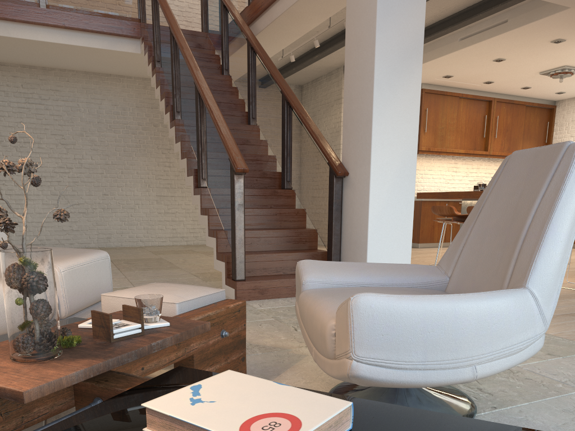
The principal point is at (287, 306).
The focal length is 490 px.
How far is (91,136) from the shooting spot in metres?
8.19

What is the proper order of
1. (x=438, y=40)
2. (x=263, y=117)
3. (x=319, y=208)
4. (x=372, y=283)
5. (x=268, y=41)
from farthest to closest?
(x=438, y=40), (x=268, y=41), (x=263, y=117), (x=319, y=208), (x=372, y=283)

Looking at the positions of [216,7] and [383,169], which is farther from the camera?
[216,7]

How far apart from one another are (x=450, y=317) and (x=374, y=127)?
2.77 metres

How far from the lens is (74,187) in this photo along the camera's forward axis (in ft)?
27.0

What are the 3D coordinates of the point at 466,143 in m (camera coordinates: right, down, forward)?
(3.33, -3.02, 9.08)

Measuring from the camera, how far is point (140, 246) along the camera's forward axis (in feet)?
29.1

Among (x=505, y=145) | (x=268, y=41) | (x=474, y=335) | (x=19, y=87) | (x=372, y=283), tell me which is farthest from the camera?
(x=505, y=145)

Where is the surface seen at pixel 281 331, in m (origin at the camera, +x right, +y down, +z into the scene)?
(-0.04, 0.15, 3.05)

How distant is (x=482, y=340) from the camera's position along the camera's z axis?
1.46m

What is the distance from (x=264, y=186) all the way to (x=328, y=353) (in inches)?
152

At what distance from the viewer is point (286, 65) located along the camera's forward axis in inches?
319

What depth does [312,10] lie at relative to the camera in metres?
5.40

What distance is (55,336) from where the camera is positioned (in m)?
1.24

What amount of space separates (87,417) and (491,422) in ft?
2.72

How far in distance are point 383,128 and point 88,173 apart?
6.14m

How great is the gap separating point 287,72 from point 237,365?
7.22 meters

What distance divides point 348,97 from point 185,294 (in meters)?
2.79

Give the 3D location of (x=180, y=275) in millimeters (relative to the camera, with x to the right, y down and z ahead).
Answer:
(-1174, -345, 5374)

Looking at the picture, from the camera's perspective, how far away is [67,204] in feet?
27.0

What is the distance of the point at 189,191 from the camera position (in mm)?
9040

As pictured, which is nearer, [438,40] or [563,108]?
[438,40]
